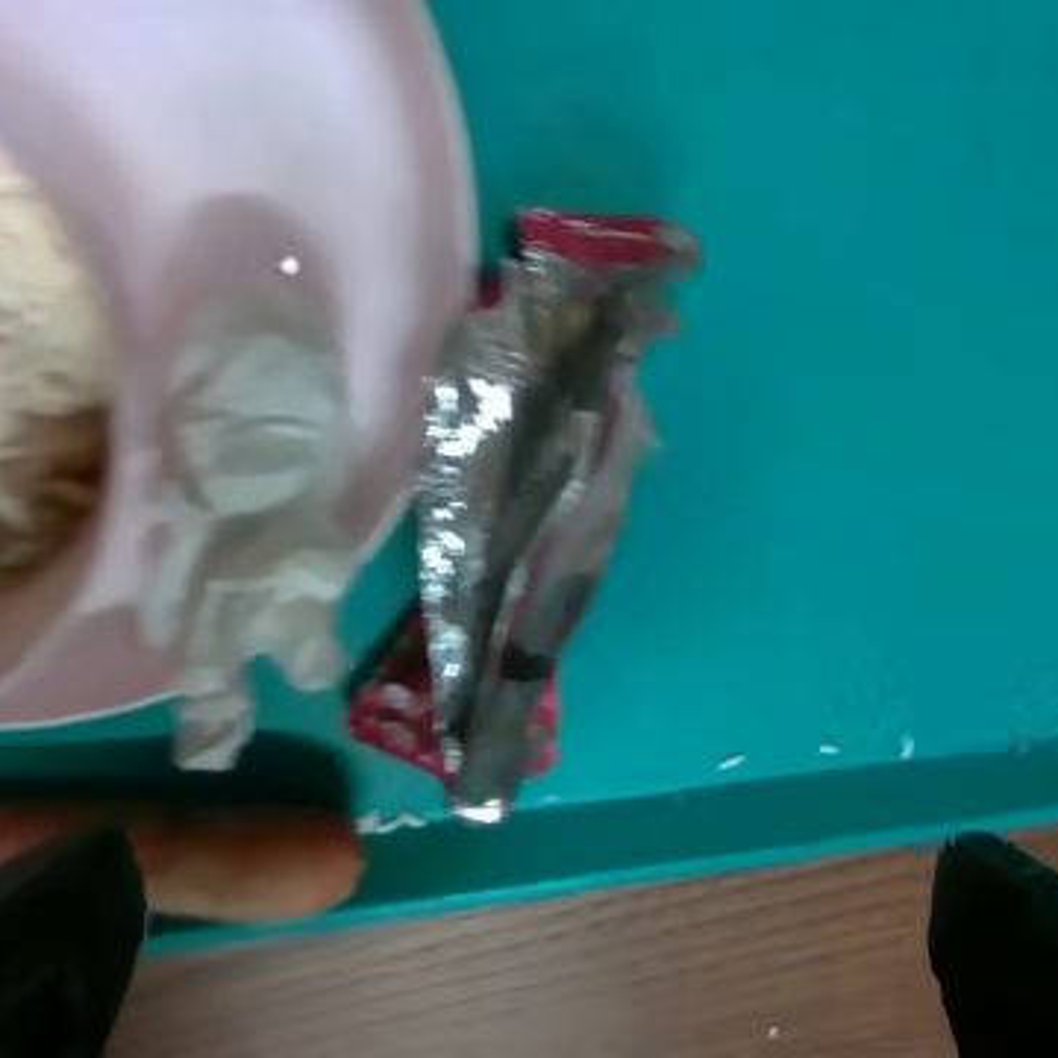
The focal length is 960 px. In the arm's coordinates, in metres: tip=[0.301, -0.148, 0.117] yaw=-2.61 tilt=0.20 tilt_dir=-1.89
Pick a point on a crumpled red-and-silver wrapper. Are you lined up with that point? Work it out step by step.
Crumpled red-and-silver wrapper: at (524, 530)
Going straight down, the gripper lands at: (462, 560)
Offset right in the picture ≈ 0.010 m
Offset up in the picture ≈ 0.008 m
Picture right, in the arm's axes = (cos(yaw), sin(yaw)) = (cos(-2.61), sin(-2.61)) = (-0.862, -0.507)
Picture up, in the arm's axes = (-sin(yaw), cos(yaw)) = (0.507, -0.862)
Move = offset right × picture right + offset up × picture up = 0.010 × (-0.862, -0.507) + 0.008 × (0.507, -0.862) = (-0.005, -0.012) m
Goal = tip + move = (0.301, -0.148) + (-0.005, -0.012) = (0.296, -0.160) m
Distance to move = √((-0.005)² + (-0.012)²) = 0.013 m
Lined up (within 0.02 m)? 0.013 < 0.02, so yes
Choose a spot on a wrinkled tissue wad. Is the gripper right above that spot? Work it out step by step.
Wrinkled tissue wad: at (251, 501)
Going straight down, the gripper lands at: (462, 560)
Offset right in the picture ≈ -0.038 m
Offset up in the picture ≈ 0.013 m
Picture right, in the arm's axes = (cos(yaw), sin(yaw)) = (cos(-2.61), sin(-2.61)) = (-0.862, -0.507)
Picture up, in the arm's axes = (-sin(yaw), cos(yaw)) = (0.507, -0.862)
Move = offset right × picture right + offset up × picture up = -0.038 × (-0.862, -0.507) + 0.013 × (0.507, -0.862) = (0.039, 0.008) m
Goal = tip + move = (0.301, -0.148) + (0.039, 0.008) = (0.340, -0.140) m
Distance to move = √(0.039² + 0.008²) = 0.040 m
Lined up (within 0.02 m)? 0.040 ≥ 0.02, so no
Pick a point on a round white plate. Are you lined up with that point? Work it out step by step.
Round white plate: at (189, 121)
Going straight down, the gripper lands at: (462, 560)
Offset right in the picture ≈ -0.047 m
Offset up in the picture ≈ 0.078 m
Picture right, in the arm's axes = (cos(yaw), sin(yaw)) = (cos(-2.61), sin(-2.61)) = (-0.862, -0.507)
Picture up, in the arm's axes = (-sin(yaw), cos(yaw)) = (0.507, -0.862)
Move = offset right × picture right + offset up × picture up = -0.047 × (-0.862, -0.507) + 0.078 × (0.507, -0.862) = (0.080, -0.043) m
Goal = tip + move = (0.301, -0.148) + (0.080, -0.043) = (0.381, -0.191) m
Distance to move = √(0.080² + (-0.043)²) = 0.091 m
Lined up (within 0.02 m)? 0.091 ≥ 0.02, so no
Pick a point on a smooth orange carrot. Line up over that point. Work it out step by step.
Smooth orange carrot: at (218, 862)
Going straight down, the gripper lands at: (462, 560)
Offset right in the picture ≈ -0.054 m
Offset up in the picture ≈ -0.072 m
Picture right, in the arm's axes = (cos(yaw), sin(yaw)) = (cos(-2.61), sin(-2.61)) = (-0.862, -0.507)
Picture up, in the arm's axes = (-sin(yaw), cos(yaw)) = (0.507, -0.862)
Move = offset right × picture right + offset up × picture up = -0.054 × (-0.862, -0.507) + (-0.072) × (0.507, -0.862) = (0.010, 0.089) m
Goal = tip + move = (0.301, -0.148) + (0.010, 0.089) = (0.311, -0.059) m
Distance to move = √(0.010² + 0.089²) = 0.090 m
Already lined up (within 0.02 m)? 0.090 ≥ 0.02, so no
